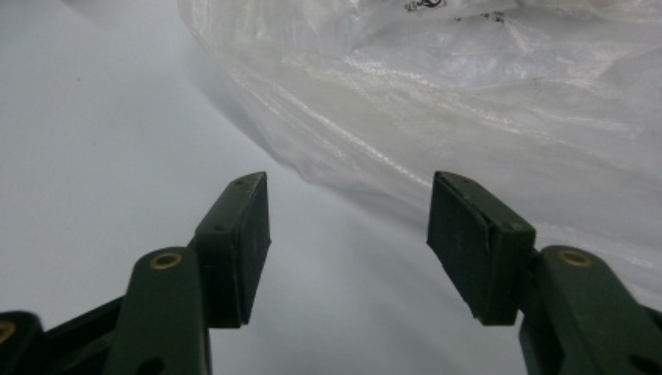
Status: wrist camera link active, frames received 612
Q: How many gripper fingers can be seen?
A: Two
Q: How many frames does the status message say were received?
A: 612 frames
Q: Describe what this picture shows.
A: Two dark gripper fingers reach over a plain white surface, with a crumpled, see-through plastic sheet or bag lying at the upper right.
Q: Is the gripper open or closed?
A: Open
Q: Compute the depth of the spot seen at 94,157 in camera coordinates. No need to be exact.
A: around 205 millimeters
